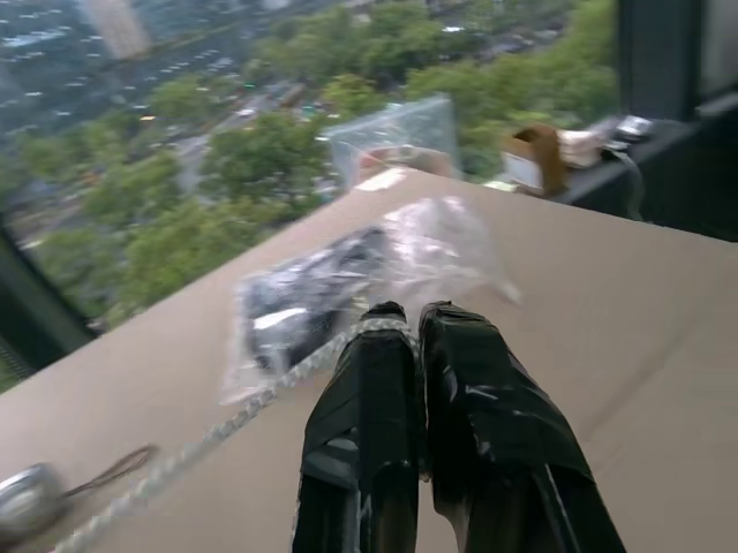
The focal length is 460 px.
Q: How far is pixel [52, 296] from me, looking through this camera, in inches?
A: Depth: 32.6 in.
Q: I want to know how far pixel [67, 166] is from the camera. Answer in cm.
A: Around 87.9 cm.
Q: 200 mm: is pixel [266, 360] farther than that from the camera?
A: Yep.
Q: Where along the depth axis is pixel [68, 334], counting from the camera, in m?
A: It's about 0.835 m away.
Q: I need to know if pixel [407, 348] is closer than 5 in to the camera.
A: Yep.
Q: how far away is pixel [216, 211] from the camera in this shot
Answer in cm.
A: Roughly 100.8 cm.
